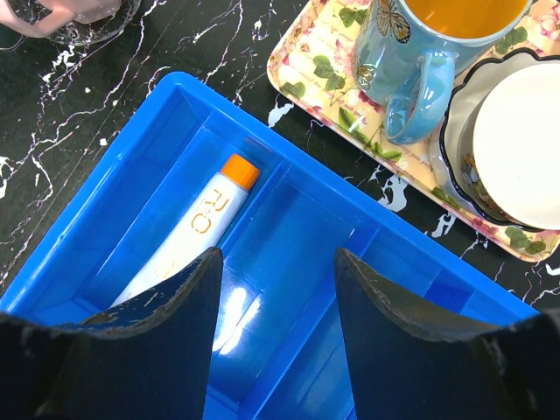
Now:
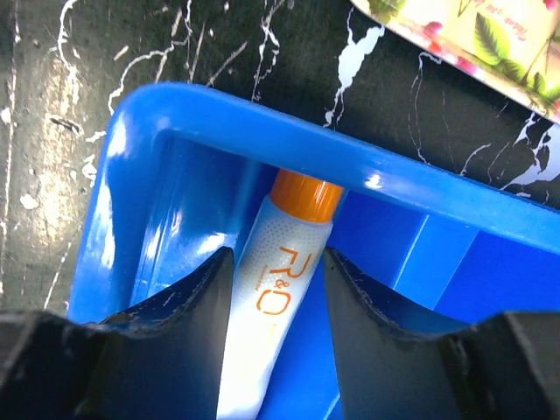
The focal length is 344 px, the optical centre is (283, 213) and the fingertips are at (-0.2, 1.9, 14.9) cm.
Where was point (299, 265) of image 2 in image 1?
[220, 203]
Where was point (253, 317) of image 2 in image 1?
[188, 231]
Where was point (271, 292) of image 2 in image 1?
[201, 215]
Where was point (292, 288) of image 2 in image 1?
[214, 217]
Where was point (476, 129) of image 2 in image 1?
[343, 166]
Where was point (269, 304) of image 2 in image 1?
[198, 224]
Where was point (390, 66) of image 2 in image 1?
[295, 122]
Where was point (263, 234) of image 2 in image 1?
[208, 184]
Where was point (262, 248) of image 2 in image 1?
[205, 190]
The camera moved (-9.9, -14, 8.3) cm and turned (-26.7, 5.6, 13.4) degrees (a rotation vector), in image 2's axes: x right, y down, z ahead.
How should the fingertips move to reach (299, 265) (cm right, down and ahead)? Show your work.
Same point in image 1: (220, 203)
Lens distortion: small
With the camera's turn undone = (220, 203) rotated by (26.7, -5.6, -13.4) degrees = (152, 49)
Disparity in y = 49 - 265 = -216 px
Pixels from centre = 49 - 213 = -164 px
Depth = (focal length · move down - pixels from centre · move ahead) / disparity = (344 · (-14) - (-164) · 8.3) / (-216) = (-4816 - (-1361.2)) / (-216) = -3454.8 / (-216) = 16.0 cm
Right of the camera = (x - centre x) · depth / focal length = (299 - 283) · 16.0 / 344 = 0.7 cm
Down from the camera = (y - centre y) · depth / focal length = (265 - 213) · 16.0 / 344 = 2.4 cm
From the fingertips = (right, down, depth) - fingertips = (0.7, 2.4, 16.0) - (-0.2, 1.9, 14.9) = (0.9, 0.5, 1.1) cm
Would closing now pinch that exact spot? maybe
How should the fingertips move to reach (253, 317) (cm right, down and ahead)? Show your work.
Same point in image 1: (188, 231)
Lens distortion: small
With the camera's turn undone = (188, 231) rotated by (26.7, -5.6, -13.4) degrees = (129, 91)
Disparity in y = 91 - 317 = -226 px
Pixels from centre = 91 - 213 = -122 px
Depth = (focal length · move down - pixels from centre · move ahead) / disparity = (344 · (-14) - (-122) · 8.3) / (-226) = (-4816 - (-1012.6)) / (-226) = -3803.4 / (-226) = 16.8 cm
Right of the camera = (x - centre x) · depth / focal length = (253 - 283) · 16.8 / 344 = -1.5 cm
Down from the camera = (y - centre y) · depth / focal length = (317 - 213) · 16.8 / 344 = 5.1 cm
From the fingertips = (right, down, depth) - fingertips = (-1.5, 5.1, 16.8) - (-0.2, 1.9, 14.9) = (-1.3, 3.2, 1.9) cm
Would closing now pinch that exact spot? no
